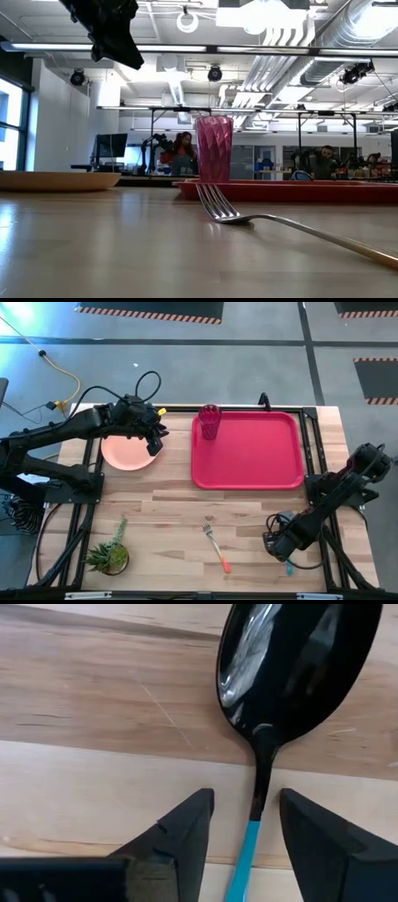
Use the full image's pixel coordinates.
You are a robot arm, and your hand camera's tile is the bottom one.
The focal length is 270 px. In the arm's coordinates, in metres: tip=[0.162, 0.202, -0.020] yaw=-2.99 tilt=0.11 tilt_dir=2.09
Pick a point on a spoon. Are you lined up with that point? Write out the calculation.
Spoon: pixel (299, 661)
Where the gripper would land: (246, 798)
Offset right in the picture ≈ 0.011 m
Offset up in the picture ≈ 0.055 m
Picture right, in the arm's axes = (cos(yaw), sin(yaw)) = (cos(-2.99), sin(-2.99)) = (-0.989, -0.151)
Picture up, in the arm's axes = (-sin(yaw), cos(yaw)) = (0.151, -0.989)
Move = offset right · picture right + offset up · picture up = 0.011 · (-0.989, -0.151) + 0.055 · (0.151, -0.989) = (-0.003, -0.056) m
Target = tip + move = (0.162, 0.202) + (-0.003, -0.056) = (0.159, 0.146) m
Distance to move = √((-0.003)² + (-0.056)²) = 0.056 m
Lined up (within 0.02 m)? 0.056 ≥ 0.02, so no
